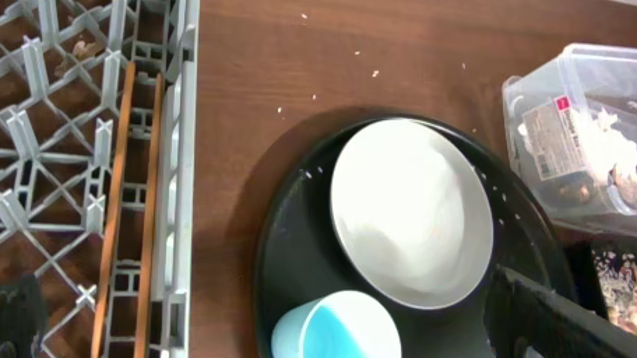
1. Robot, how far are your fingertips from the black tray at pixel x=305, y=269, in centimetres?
32.2 cm
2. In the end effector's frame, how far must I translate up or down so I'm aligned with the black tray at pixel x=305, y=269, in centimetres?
21.3 cm down
